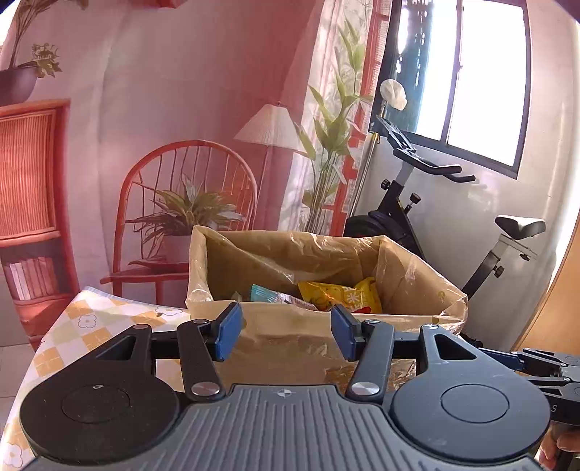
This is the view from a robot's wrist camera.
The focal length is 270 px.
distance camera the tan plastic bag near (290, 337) 188 millimetres
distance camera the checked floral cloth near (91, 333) 368 millimetres
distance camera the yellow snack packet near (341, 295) 354 millimetres
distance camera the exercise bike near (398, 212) 1212 millimetres
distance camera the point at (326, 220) 1064 millimetres
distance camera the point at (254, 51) 574 millimetres
